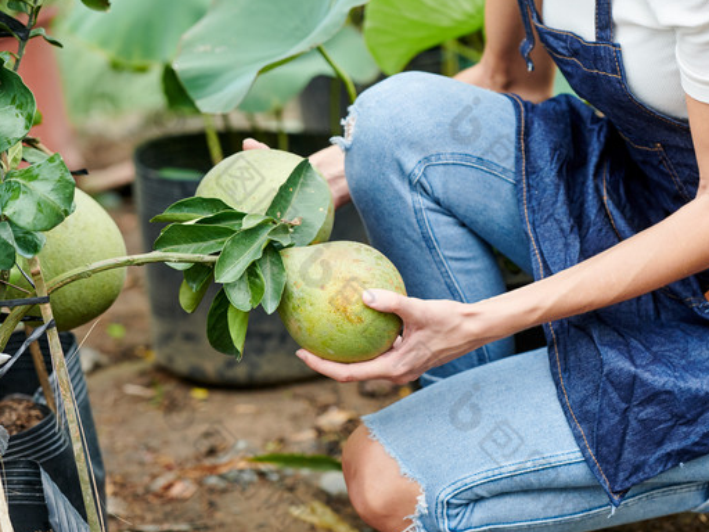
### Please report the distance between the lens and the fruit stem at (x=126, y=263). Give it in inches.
49.7 inches

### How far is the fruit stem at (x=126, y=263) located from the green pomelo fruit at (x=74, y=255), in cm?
19.1 centimeters

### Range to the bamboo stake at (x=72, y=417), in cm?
128.4 centimeters

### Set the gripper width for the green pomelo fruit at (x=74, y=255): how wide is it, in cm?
13.7 centimeters

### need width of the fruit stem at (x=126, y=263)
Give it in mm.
9 millimeters

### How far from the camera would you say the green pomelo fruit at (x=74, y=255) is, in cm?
143.3 centimeters

